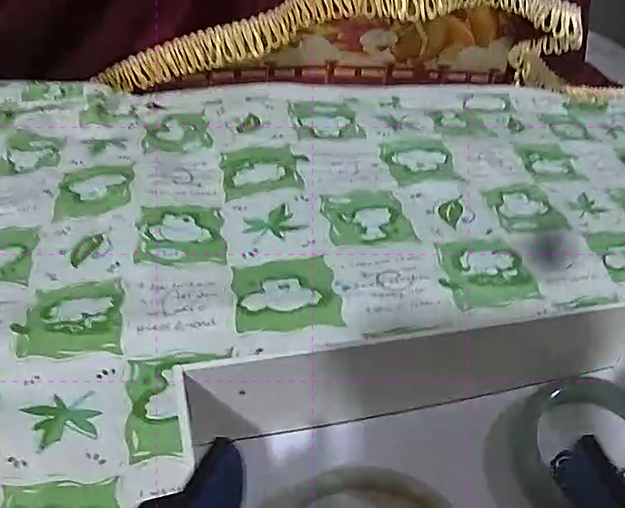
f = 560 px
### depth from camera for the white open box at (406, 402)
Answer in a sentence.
Looking through the camera, the white open box at (406, 402) is about 19.5 centimeters away.

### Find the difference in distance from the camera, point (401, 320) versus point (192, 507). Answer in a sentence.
The distance from the camera to point (401, 320) minus the distance to point (192, 507) comes out to 13.9 centimeters.

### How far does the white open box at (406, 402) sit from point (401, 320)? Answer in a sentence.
As the crow flies, point (401, 320) to the white open box at (406, 402) is 4.5 centimeters.

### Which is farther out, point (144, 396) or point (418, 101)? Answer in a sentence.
Of point (144, 396) and point (418, 101), the one sitting further away is point (418, 101).

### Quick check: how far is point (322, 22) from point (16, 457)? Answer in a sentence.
In the real scene, point (322, 22) and point (16, 457) are separated by 33.9 centimeters, point to point.

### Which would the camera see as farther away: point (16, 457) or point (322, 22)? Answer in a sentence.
Comparing point (322, 22) and point (16, 457), the more distant object is point (322, 22).

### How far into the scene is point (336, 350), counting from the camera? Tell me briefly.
From the lens, point (336, 350) is about 16.6 centimeters away.

